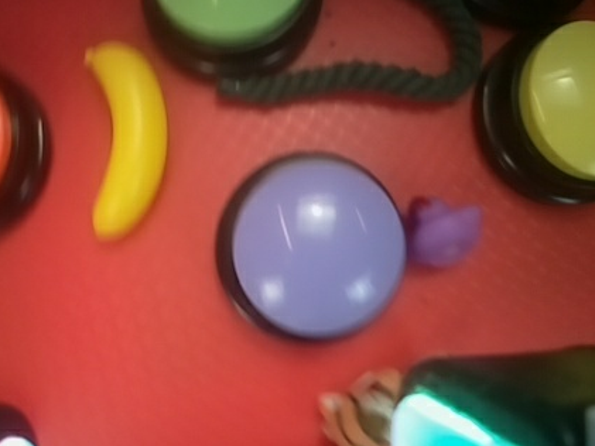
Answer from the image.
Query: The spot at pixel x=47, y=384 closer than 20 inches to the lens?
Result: yes
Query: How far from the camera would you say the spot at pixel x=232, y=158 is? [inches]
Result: 8.9 inches
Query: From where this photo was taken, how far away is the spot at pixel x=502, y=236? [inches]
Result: 9.3 inches
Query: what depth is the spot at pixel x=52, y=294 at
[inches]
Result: 8.3 inches
